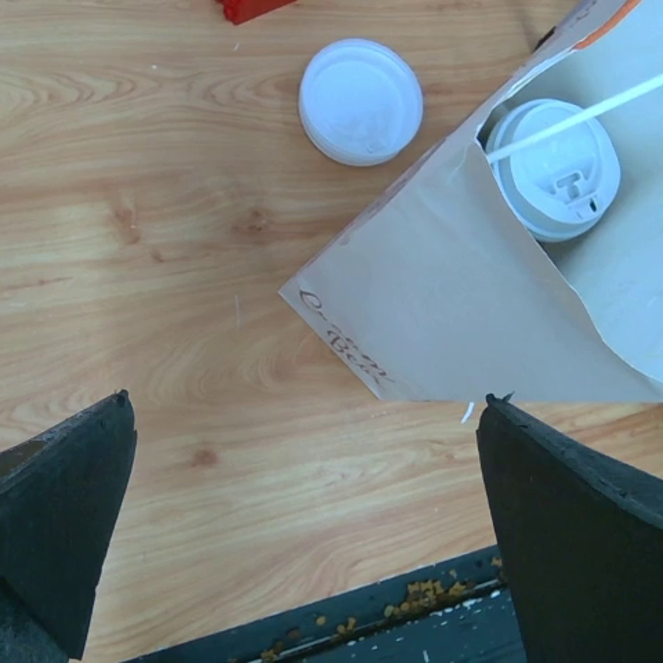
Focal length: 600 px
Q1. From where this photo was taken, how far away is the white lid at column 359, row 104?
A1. 44.3 centimetres.

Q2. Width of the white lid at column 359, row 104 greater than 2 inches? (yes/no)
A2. Yes.

